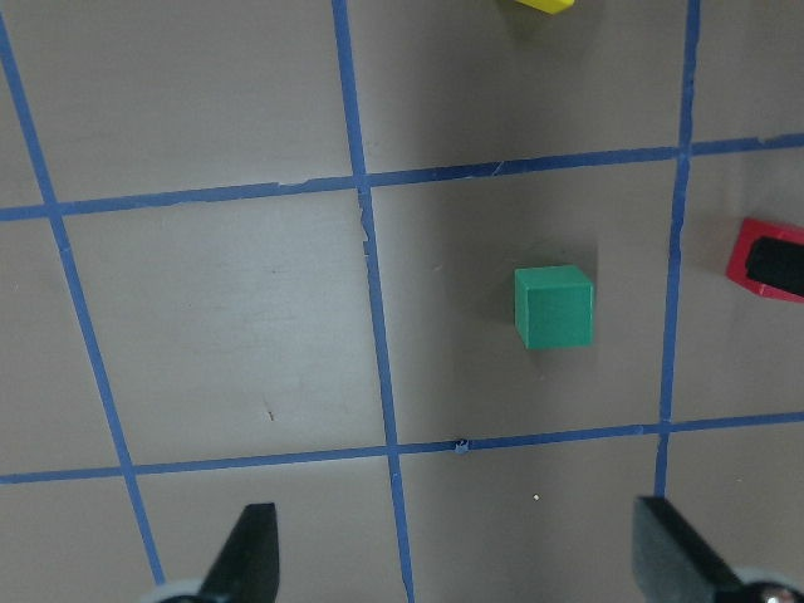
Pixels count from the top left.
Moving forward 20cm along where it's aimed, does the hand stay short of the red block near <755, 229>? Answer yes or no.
yes
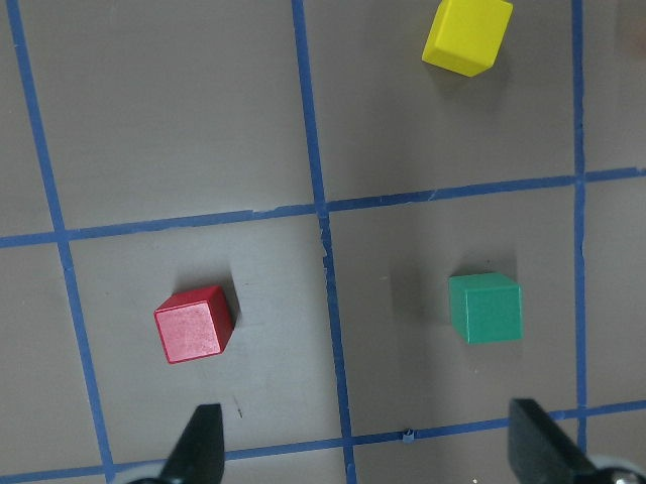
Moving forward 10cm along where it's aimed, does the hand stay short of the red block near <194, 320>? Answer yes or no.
yes
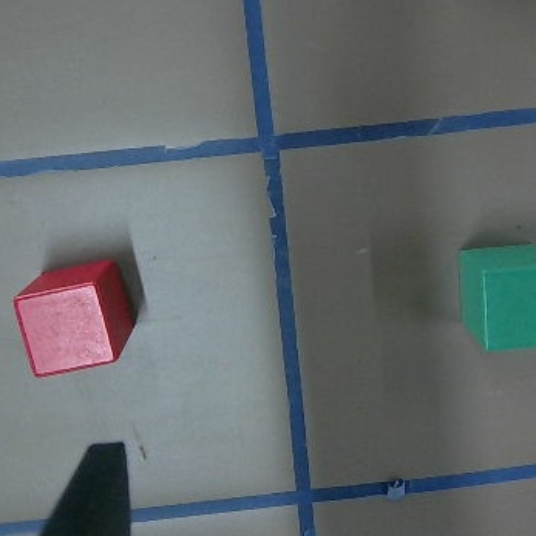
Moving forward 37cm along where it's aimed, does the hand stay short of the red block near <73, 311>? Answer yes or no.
no
